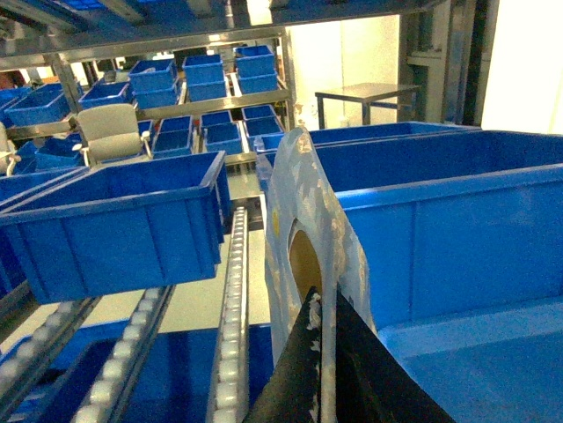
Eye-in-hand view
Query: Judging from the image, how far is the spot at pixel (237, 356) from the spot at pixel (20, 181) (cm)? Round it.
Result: About 88 centimetres.
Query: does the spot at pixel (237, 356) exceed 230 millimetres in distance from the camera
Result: yes
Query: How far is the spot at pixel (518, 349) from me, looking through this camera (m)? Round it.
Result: 0.37 metres, roughly.
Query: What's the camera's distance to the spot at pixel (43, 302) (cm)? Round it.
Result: It's about 60 centimetres away.
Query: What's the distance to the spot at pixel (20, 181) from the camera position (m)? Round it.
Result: The camera is 0.95 metres from the spot at pixel (20, 181).
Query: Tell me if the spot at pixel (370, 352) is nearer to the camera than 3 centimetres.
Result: no
